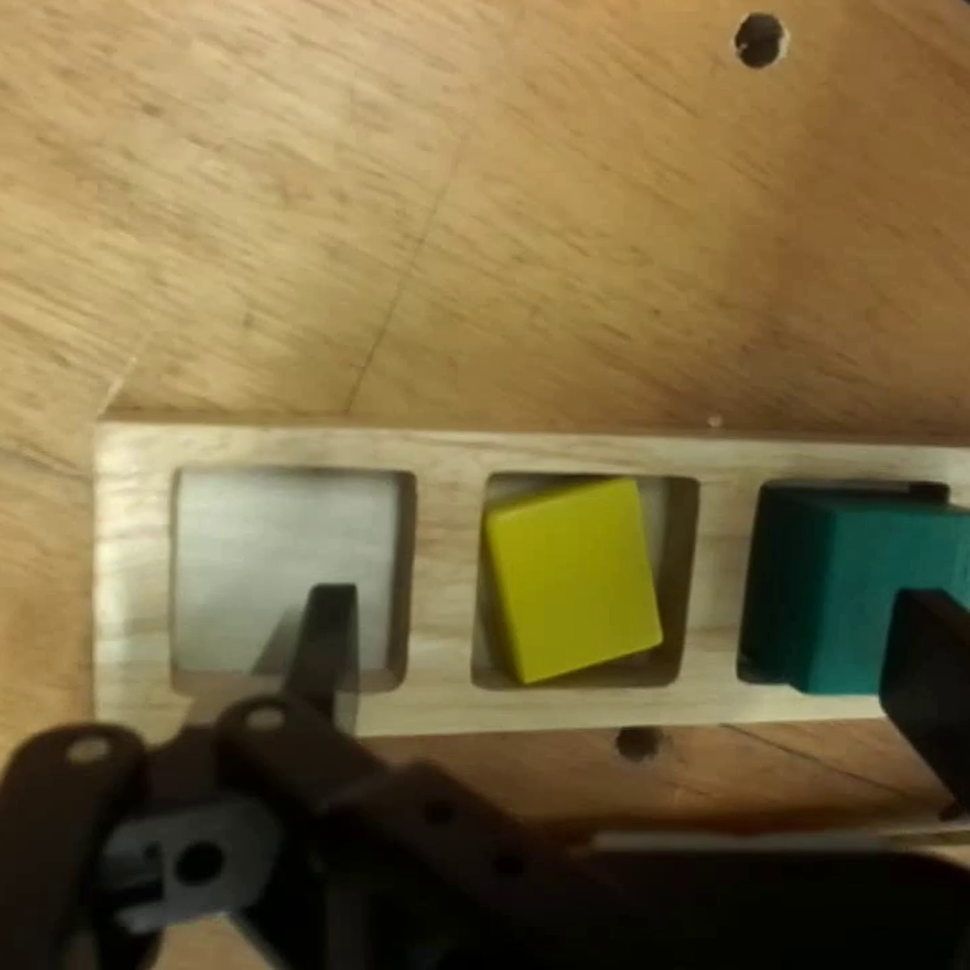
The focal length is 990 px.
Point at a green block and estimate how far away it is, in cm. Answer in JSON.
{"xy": [852, 547], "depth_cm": 16.2}
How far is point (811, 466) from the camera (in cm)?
17.4
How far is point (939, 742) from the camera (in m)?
0.143
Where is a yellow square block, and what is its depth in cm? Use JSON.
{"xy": [565, 536], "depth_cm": 16.6}
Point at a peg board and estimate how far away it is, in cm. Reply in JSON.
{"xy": [445, 695], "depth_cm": 17.2}
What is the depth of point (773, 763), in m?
0.201
